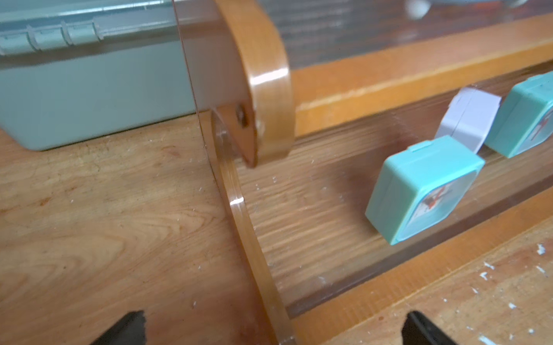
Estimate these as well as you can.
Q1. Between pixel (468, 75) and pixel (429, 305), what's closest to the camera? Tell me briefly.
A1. Going with pixel (468, 75).

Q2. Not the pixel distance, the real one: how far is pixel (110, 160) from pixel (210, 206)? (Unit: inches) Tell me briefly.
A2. roughly 4.5 in

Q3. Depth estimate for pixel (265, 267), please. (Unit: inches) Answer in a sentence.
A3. Pixel (265, 267) sits about 6.4 in away.

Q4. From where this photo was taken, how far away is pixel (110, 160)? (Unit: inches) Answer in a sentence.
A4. It's roughly 10.0 in from the lens.

